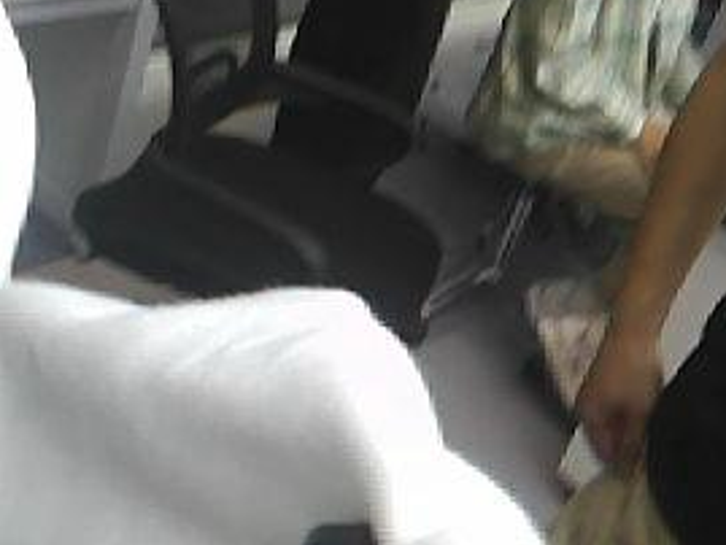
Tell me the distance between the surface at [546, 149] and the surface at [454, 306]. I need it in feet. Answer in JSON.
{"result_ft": 2.0}

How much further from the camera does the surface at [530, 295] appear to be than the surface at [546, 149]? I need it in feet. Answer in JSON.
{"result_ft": 1.3}

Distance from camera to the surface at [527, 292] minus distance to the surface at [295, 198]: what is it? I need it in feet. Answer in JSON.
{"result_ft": 2.3}

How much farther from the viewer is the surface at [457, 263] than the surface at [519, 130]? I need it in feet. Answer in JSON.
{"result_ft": 1.6}

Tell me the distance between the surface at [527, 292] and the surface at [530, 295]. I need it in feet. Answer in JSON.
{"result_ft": 0.2}

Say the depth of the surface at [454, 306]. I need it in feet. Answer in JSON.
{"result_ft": 9.2}

